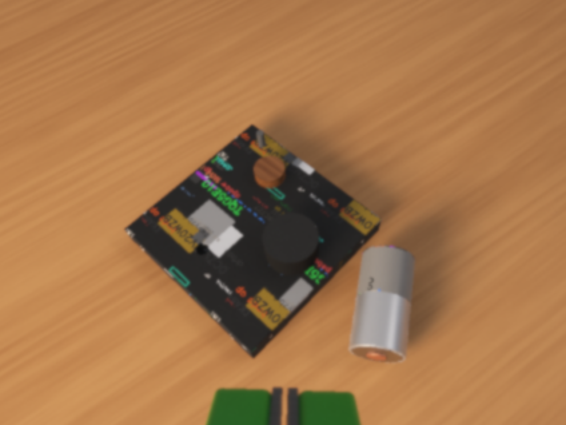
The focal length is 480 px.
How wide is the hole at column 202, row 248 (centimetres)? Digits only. 0.7
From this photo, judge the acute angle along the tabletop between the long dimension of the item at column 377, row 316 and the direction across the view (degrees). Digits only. 78
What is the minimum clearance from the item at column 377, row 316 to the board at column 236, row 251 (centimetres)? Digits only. 0.6
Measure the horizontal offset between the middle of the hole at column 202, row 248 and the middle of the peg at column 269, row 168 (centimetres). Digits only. 5.7
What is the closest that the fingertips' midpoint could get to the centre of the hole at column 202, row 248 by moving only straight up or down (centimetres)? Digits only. 10.8
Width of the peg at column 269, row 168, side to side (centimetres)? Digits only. 1.7
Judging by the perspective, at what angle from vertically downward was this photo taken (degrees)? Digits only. 31
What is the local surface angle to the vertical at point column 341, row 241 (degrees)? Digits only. 90
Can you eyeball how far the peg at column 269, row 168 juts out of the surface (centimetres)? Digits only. 0.7
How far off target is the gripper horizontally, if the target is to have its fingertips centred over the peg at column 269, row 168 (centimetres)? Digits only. 14.1
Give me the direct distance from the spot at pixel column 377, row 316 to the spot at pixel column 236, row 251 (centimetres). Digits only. 7.9
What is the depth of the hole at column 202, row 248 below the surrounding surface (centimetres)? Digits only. 0.7
